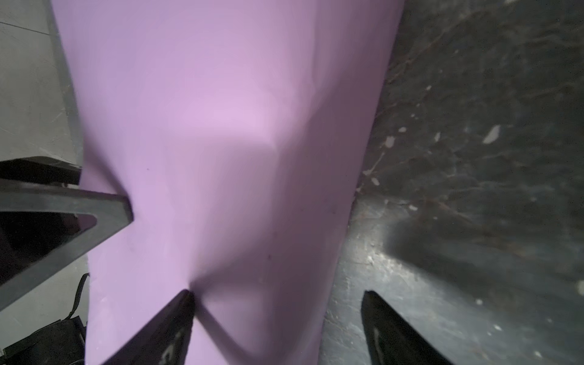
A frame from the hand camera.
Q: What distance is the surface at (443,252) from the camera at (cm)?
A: About 9.9 centimetres.
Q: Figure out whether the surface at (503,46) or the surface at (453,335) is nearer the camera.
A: The surface at (503,46) is closest.
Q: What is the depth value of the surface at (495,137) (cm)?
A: The surface at (495,137) sits about 8.2 centimetres away.
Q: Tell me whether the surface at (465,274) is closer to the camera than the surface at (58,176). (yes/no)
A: Yes
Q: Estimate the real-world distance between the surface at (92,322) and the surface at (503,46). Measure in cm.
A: The distance is about 28.4 centimetres.
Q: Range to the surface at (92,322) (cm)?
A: The depth is 15.8 centimetres.
